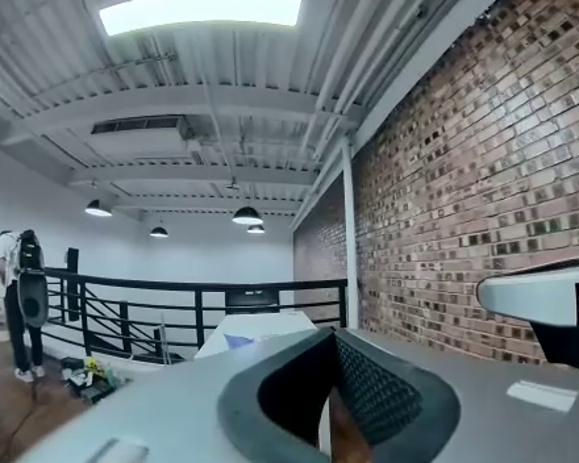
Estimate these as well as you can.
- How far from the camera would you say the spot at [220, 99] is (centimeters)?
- 185.8 centimeters.
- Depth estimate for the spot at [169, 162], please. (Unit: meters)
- 3.604 meters.
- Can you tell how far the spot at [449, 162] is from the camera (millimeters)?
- 839 millimeters.
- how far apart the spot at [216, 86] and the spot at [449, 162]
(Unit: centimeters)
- 231.4 centimeters.
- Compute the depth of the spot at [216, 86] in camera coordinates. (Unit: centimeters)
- 188.4 centimeters.
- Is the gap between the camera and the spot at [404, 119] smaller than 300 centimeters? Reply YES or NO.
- YES.
